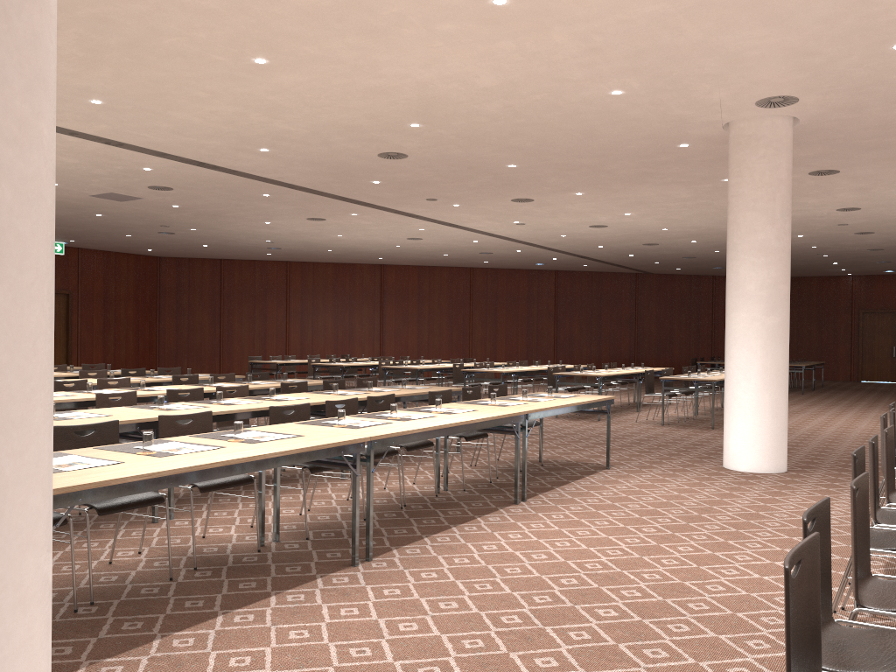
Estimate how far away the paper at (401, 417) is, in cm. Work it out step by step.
Edges: (374, 416), (433, 416)
Physical size ≈ 47.7 cm
Size in the image = 433 - 374 = 59 px
Focal length ≈ 780 px
Distance from the camera = focal length · physical size / size in the image = 780 · 47.7 / 59 = 630.6 cm
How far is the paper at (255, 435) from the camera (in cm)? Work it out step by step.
Edges: (224, 438), (296, 435)
Physical size ≈ 46.3 cm
Size in the image = √((296 - 224)² + (438 - 435)²) = 72 px
Distance from the camera = focal length · physical size / size in the image = 780 · 46.3 / 72 = 501.6 cm
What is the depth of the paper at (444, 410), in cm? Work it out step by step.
Edges: (419, 410), (476, 410)
Physical size ≈ 50.6 cm
Size in the image = 476 - 419 = 57 px
Distance from the camera = focal length · physical size / size in the image = 780 · 50.6 / 57 = 692.4 cm
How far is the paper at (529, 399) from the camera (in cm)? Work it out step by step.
Edges: (510, 399), (553, 399)
Physical size ≈ 45.1 cm
Size in the image = 553 - 510 = 43 px
Distance from the camera = focal length · physical size / size in the image = 780 · 45.1 / 43 = 818.1 cm
